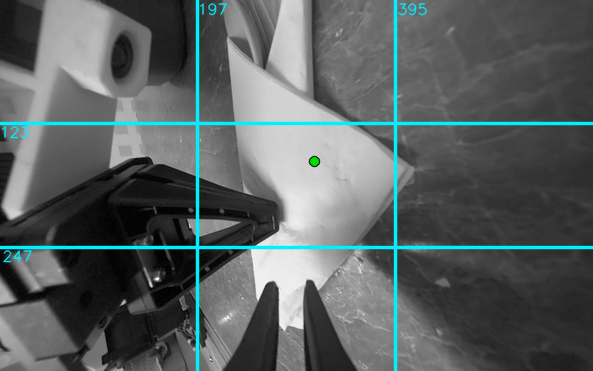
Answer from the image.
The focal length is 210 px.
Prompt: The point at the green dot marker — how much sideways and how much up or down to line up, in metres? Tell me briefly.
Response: Move 0.013 meters to the right and 0.047 meters up.

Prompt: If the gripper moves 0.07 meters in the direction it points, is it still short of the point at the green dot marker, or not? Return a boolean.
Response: false

